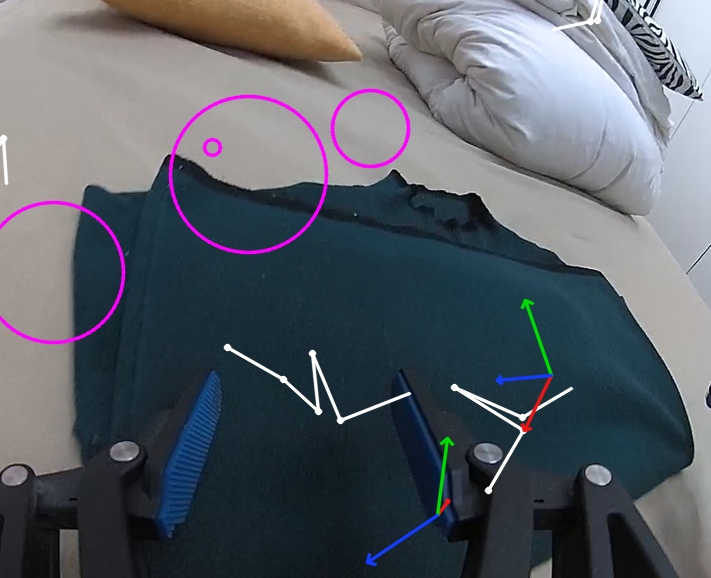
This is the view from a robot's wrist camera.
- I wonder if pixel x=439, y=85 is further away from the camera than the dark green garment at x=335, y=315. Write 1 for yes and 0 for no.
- 1
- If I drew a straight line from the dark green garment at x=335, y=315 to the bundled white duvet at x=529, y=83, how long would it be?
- 45.7 cm
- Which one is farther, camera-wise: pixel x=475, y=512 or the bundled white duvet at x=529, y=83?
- the bundled white duvet at x=529, y=83
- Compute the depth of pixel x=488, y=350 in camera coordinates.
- 23.3 cm
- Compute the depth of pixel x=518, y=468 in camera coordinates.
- 7.6 cm
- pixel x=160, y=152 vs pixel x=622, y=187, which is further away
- pixel x=622, y=187
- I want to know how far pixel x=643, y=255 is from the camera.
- 60.2 cm
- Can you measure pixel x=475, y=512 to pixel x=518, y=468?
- 1.4 cm
